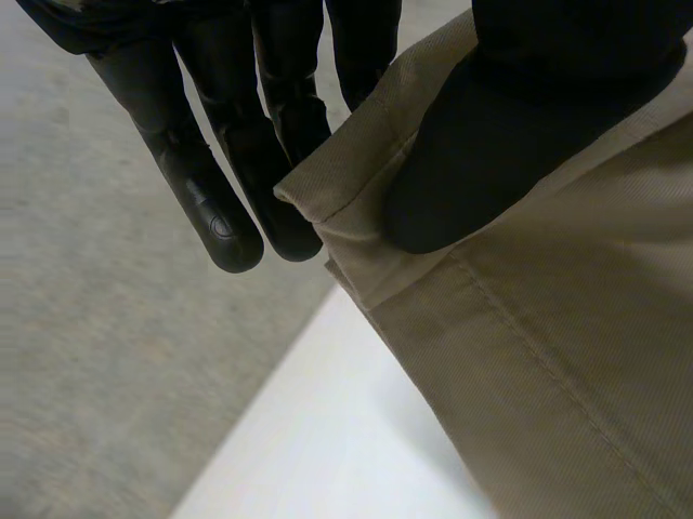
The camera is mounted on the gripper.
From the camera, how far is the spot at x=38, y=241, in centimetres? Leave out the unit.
49.8

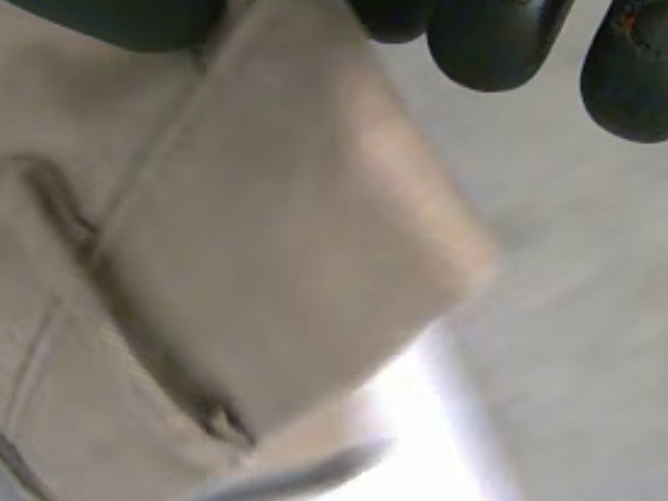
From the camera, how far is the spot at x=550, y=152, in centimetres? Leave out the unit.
58.0

